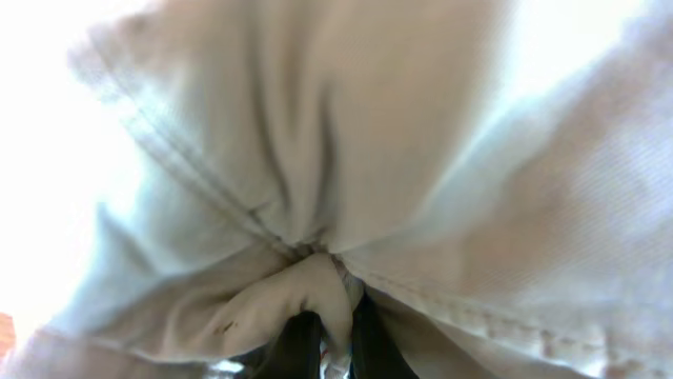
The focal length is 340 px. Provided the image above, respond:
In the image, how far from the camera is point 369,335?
0.227 ft

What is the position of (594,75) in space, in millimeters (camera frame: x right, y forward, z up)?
(67, 89, 30)

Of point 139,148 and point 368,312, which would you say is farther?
point 139,148

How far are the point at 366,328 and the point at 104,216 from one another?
0.295 ft

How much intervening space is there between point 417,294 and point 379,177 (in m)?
0.034

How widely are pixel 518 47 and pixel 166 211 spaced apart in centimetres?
10.9

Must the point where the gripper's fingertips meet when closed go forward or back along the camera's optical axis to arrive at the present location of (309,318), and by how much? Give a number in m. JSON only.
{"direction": "back", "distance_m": 0.018}

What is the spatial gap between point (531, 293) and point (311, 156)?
0.072 m

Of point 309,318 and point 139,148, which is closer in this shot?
point 309,318

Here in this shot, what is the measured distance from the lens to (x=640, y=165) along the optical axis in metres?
0.089

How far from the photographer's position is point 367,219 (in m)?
0.098

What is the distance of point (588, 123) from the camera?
0.090 metres

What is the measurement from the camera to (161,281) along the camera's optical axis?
111 millimetres

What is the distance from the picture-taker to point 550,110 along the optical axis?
0.296 feet

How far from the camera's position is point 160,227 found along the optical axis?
0.343 ft

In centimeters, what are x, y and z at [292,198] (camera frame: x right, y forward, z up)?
(-1.3, 10.0, -0.2)

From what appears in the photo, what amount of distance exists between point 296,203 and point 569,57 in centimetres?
8.3

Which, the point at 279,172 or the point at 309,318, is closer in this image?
the point at 309,318

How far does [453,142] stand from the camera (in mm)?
93

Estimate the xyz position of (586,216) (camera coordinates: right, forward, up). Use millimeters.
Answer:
(67, 92, -7)

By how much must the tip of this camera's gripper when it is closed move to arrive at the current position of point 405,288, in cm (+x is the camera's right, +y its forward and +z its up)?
(2.0, 0.1, 0.6)

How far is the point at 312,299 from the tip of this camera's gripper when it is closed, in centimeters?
0.7

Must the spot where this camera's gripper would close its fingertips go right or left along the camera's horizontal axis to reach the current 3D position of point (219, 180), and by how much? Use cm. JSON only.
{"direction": "left", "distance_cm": 3.4}

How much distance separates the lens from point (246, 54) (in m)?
0.096

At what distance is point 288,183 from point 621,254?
9.4 centimetres
